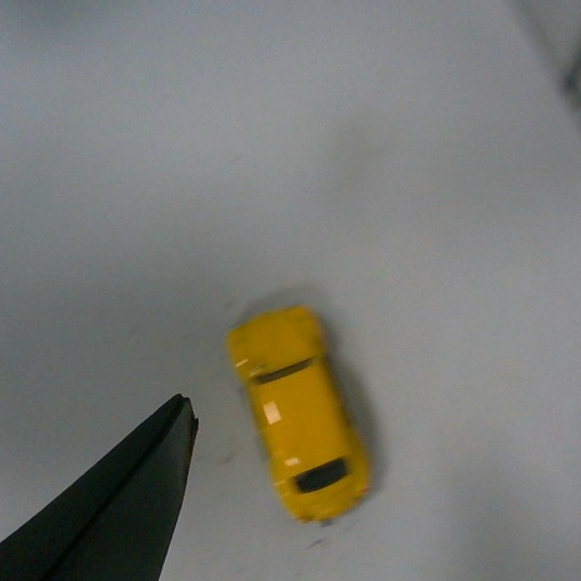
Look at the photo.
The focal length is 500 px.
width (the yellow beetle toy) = 4.3 cm
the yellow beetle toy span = 10.7 cm
